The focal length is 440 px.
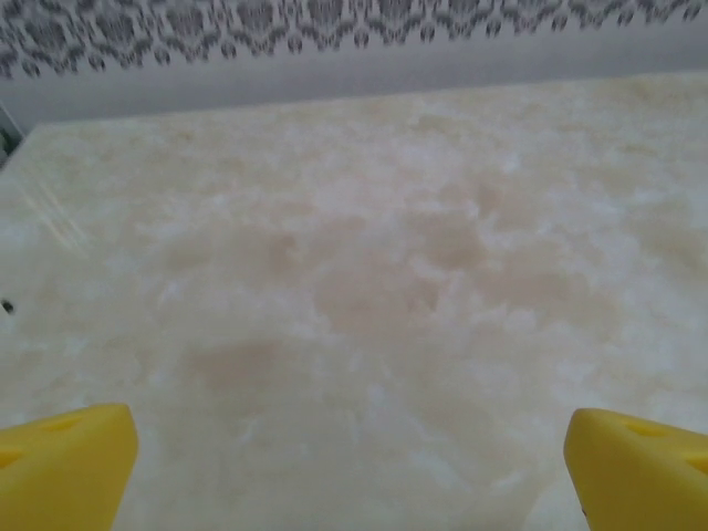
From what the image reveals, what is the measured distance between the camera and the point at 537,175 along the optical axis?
316mm

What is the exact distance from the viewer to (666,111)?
0.362m

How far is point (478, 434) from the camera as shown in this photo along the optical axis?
0.646 ft

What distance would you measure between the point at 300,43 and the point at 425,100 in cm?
12.4

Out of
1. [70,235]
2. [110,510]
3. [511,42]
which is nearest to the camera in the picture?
[110,510]

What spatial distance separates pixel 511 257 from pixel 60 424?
24.4 centimetres

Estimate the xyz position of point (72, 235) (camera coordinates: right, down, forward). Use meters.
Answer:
(-0.193, -0.024, 0.303)

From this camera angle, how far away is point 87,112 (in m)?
0.418

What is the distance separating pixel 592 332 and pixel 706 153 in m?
0.208

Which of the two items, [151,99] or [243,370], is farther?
[151,99]

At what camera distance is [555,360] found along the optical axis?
21.9 cm

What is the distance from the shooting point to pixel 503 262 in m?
0.263

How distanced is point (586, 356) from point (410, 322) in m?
0.090

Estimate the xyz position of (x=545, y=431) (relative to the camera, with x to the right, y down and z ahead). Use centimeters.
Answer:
(9.0, 7.4, 19.6)

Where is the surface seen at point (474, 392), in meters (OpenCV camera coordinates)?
(0.062, 0.060, 0.210)

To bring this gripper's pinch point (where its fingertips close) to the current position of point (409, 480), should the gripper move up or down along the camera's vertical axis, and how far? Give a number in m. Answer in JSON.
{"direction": "down", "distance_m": 0.057}

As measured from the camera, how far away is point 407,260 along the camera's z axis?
10.58 inches

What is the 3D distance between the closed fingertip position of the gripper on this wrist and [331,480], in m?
0.111

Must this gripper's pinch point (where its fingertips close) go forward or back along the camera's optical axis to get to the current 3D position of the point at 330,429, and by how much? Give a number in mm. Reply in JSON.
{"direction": "forward", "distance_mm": 109}

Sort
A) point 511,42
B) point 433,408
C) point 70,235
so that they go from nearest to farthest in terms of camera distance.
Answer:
point 433,408 → point 70,235 → point 511,42

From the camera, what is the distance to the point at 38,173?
35.6 centimetres

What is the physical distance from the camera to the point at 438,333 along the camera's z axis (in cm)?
23.3

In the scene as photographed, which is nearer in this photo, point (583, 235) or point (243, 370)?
point (243, 370)

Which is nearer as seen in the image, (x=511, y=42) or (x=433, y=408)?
(x=433, y=408)

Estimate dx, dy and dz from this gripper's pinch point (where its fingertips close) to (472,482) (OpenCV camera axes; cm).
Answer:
(5.3, 5.7, 9.0)

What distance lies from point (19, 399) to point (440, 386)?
8.47 inches
